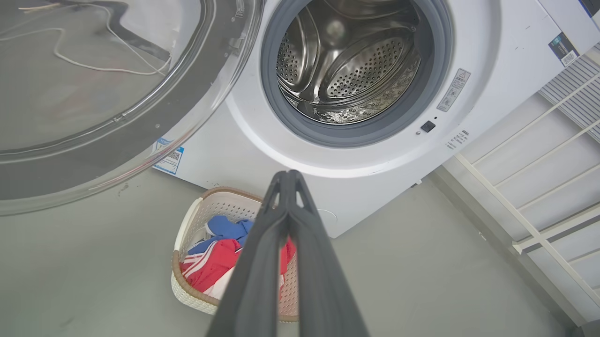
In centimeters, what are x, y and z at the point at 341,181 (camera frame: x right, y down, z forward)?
(11.1, 5.0, 58.7)

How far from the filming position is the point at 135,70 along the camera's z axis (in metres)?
0.230

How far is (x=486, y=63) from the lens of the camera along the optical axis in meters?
0.390

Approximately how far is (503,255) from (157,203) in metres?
1.967

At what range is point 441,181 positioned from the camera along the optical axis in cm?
169.7

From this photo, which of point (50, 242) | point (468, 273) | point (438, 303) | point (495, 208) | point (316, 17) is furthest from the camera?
point (495, 208)

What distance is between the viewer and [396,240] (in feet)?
3.219

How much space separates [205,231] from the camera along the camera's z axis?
53.4 cm

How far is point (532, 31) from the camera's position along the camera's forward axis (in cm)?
34.3

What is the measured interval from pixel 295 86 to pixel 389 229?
731mm

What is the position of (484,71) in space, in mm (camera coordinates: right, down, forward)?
(337, -163, 399)

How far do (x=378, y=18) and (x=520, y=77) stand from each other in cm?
43.6

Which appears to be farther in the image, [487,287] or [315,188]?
[487,287]

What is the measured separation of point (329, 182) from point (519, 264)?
1794 mm

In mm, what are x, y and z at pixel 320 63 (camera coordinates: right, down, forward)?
(79, -338, 785)

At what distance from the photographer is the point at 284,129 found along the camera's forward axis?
51.7 centimetres

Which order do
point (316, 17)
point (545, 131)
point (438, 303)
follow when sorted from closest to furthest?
1. point (316, 17)
2. point (438, 303)
3. point (545, 131)

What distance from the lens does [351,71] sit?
2.658ft

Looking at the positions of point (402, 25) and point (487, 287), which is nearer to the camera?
point (402, 25)

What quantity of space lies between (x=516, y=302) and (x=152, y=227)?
174.7cm

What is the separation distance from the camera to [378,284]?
0.774 meters

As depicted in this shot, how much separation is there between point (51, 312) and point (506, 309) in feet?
5.515

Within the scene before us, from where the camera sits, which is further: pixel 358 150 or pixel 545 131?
pixel 545 131
